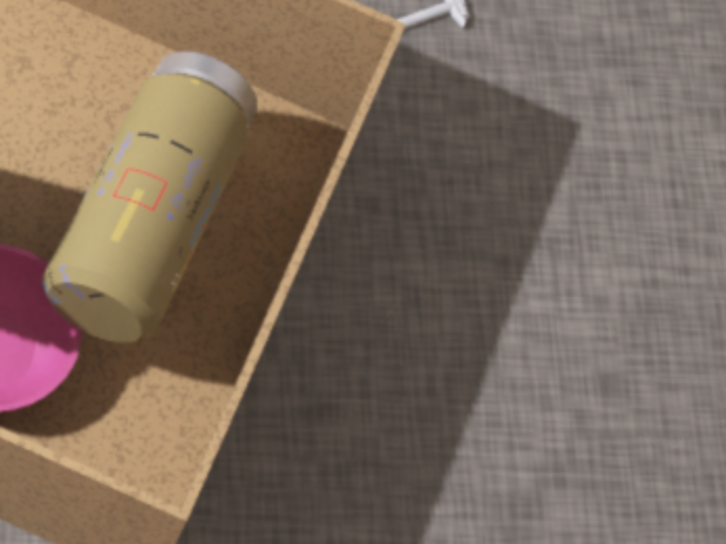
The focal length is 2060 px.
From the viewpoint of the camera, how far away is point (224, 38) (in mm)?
1159

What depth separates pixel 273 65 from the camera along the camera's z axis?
1.17 m

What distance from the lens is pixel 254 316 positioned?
3.717 feet

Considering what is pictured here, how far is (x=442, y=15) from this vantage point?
4.076 ft

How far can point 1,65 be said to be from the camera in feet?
3.81

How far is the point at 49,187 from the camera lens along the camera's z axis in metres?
1.14

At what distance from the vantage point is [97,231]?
1.03 m

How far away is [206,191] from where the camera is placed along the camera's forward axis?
3.502ft
